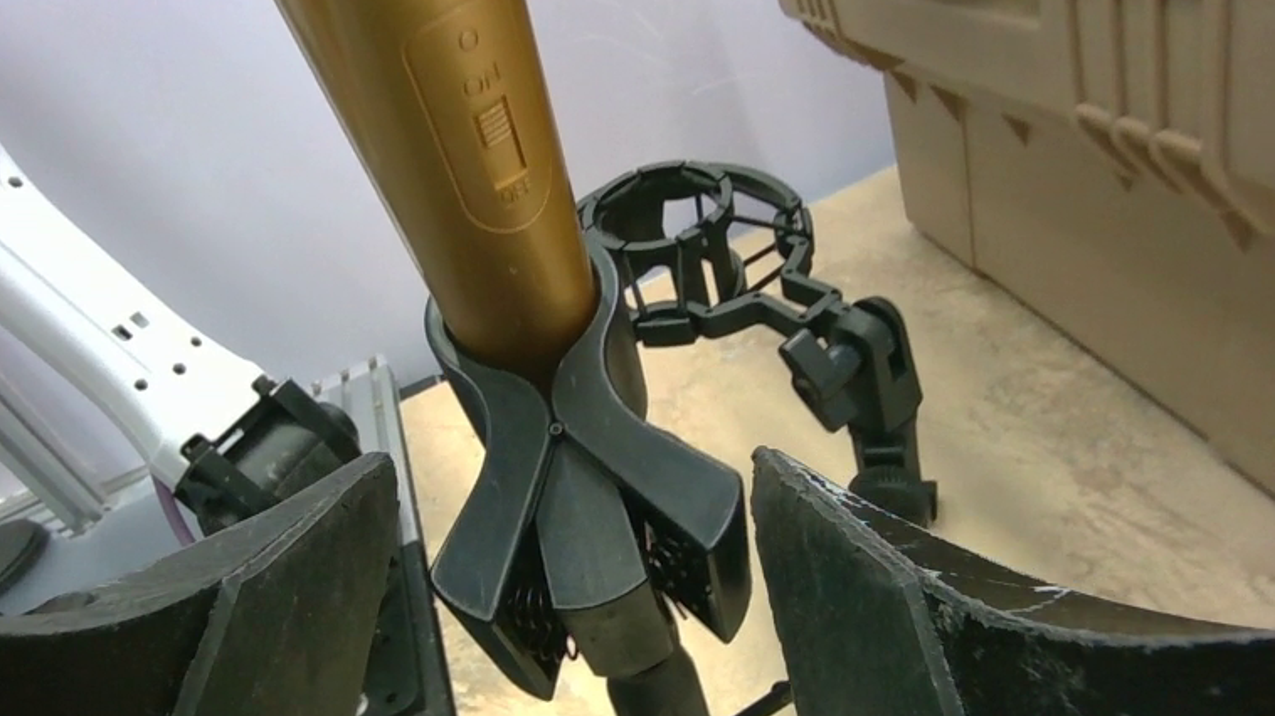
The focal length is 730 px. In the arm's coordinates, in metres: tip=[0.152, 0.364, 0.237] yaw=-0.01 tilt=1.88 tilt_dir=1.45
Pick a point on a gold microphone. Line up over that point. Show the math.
Gold microphone: at (411, 31)
Spot straight below the gripper: (566, 507)
Offset right in the image ~ 0.009 m (as if seen from straight overhead; perspective puts the point's pixel left of the landing spot)
Offset up in the image ~ -0.006 m (as if seen from straight overhead; perspective puts the point's pixel above the landing spot)
Image right, in the arm's axes = (cos(yaw), sin(yaw)) = (cos(-0.01), sin(-0.01)) = (1.000, -0.010)
Image up, in the arm's axes = (-sin(yaw), cos(yaw)) = (0.010, 1.000)
Move = offset right * image right + offset up * image up = 0.009 * (1.000, -0.010) + (-0.006) * (0.010, 1.000) = (0.009, -0.006) m
Target = tip + move = (0.152, 0.364) + (0.009, -0.006) = (0.161, 0.358) m
Distance to move = sqrt(0.009**2 + (-0.006)**2) = 0.011 m
Lined up already (within 0.02 m)? 0.011 < 0.02, so yes
